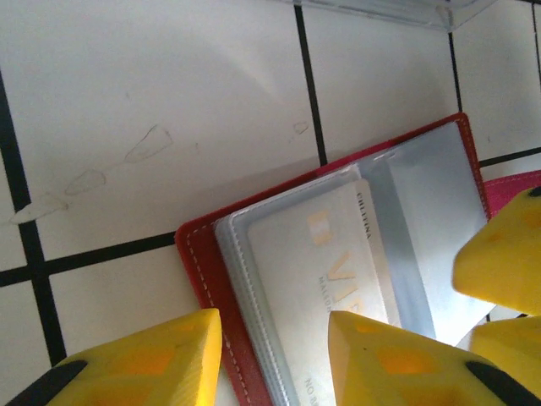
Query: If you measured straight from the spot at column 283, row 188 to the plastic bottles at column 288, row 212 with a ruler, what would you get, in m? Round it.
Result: no plastic bottles visible
Query: Kindly provide the distance between the spot at column 375, row 172 and the spot at column 71, row 61. Answer in m. Round it.
Result: 0.11
Query: I'd like the distance from the camera to the card holder at column 199, row 254. Answer in m. Round it.
Result: 0.10
Query: how much behind the spot at column 25, row 61 is the spot at column 483, row 135
Answer in m. Round it.
Result: 0.10
